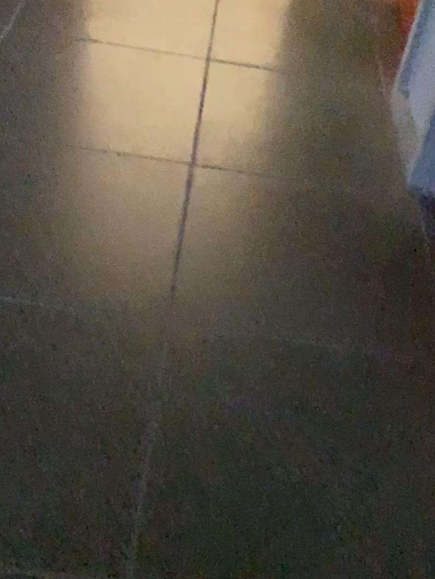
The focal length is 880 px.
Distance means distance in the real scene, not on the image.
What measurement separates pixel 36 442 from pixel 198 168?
44.3 inches

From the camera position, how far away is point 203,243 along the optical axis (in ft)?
7.43

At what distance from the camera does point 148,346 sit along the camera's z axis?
1.93 meters

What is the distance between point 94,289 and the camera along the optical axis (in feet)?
6.75

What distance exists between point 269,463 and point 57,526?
433 mm

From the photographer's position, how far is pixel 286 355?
197 centimetres

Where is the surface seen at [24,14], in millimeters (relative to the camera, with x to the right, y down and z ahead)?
(-685, -971, 3209)

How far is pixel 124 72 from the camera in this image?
296 cm

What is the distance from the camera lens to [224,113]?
2.83 meters

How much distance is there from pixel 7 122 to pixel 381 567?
1.70 m

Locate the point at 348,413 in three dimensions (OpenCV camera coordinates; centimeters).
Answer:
(28, 26, 186)

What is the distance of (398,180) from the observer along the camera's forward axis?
2.65 metres

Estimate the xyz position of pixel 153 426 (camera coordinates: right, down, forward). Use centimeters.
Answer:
(-13, 27, 174)

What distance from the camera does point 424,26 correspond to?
9.20 ft

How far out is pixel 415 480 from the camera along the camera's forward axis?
1.74 meters
